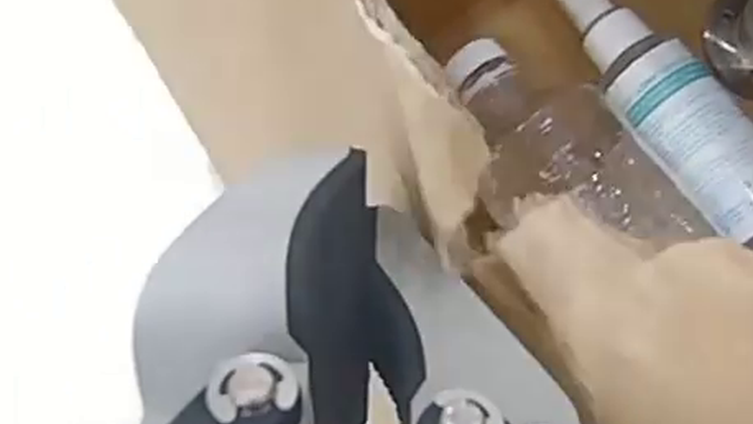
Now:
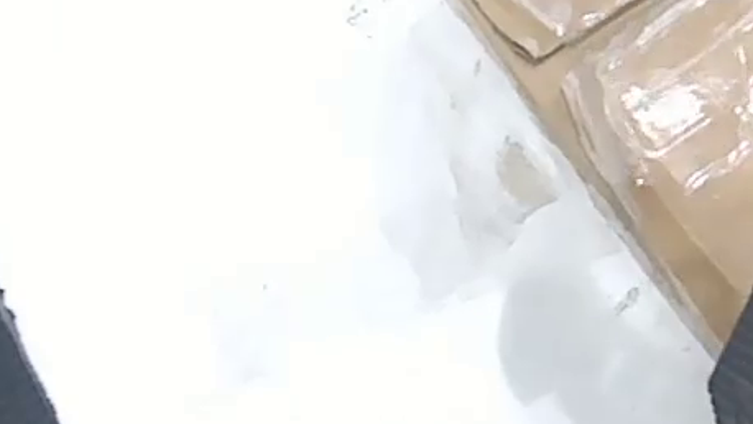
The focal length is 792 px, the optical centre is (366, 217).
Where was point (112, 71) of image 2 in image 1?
[5, 242]
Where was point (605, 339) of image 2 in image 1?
out of view
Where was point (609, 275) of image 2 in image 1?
hidden
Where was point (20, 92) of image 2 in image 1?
out of view
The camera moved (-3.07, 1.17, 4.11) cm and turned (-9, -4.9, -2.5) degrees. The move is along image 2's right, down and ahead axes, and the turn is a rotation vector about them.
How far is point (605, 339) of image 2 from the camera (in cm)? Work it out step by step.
Same point in image 1: out of view, so can't triangulate
Depth ≈ 30.0 cm
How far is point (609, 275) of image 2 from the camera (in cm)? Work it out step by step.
Same point in image 1: hidden, so can't triangulate
Depth ≈ 30.2 cm
